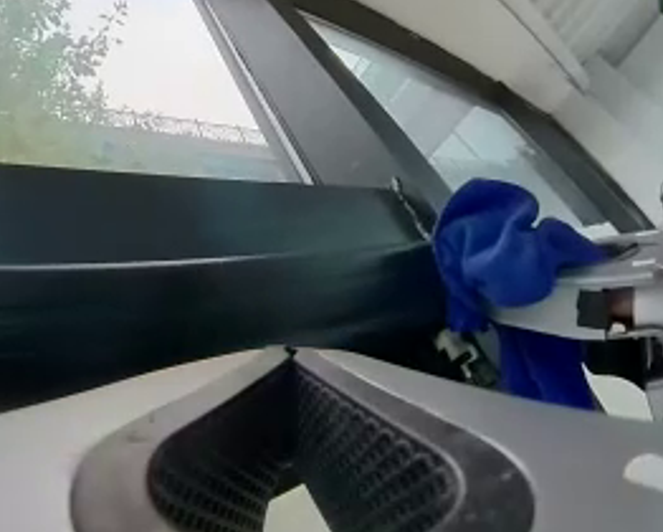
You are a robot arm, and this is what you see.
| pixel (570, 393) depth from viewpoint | 8.3 inches |
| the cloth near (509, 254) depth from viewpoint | 7.3 inches |
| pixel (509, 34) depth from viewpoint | 56.3 inches |
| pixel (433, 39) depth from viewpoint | 49.3 inches |
